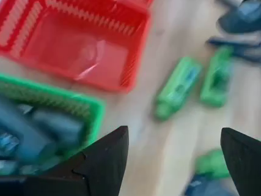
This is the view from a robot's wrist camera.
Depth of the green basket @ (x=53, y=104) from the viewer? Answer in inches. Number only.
8.8
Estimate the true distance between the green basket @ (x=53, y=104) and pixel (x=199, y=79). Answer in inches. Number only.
8.1
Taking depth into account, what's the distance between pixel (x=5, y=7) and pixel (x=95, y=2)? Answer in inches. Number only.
3.7
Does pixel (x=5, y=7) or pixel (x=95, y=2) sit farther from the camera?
pixel (x=95, y=2)
